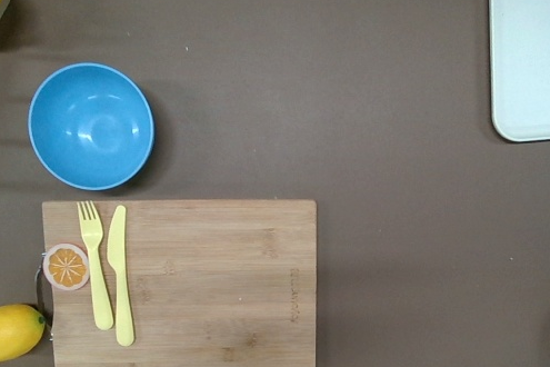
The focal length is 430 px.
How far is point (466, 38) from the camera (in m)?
0.514
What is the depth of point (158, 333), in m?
0.538
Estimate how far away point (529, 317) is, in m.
0.562
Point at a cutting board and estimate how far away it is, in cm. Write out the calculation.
Pixel: (222, 268)
Endpoints: (53, 294), (315, 294)
Size in pixels = 315 - 53 = 262 px
True size ≈ 32.2 cm
Distance from the camera = focal length · true size / size in pixels = 430 · 32.2 / 262 = 52.8 cm
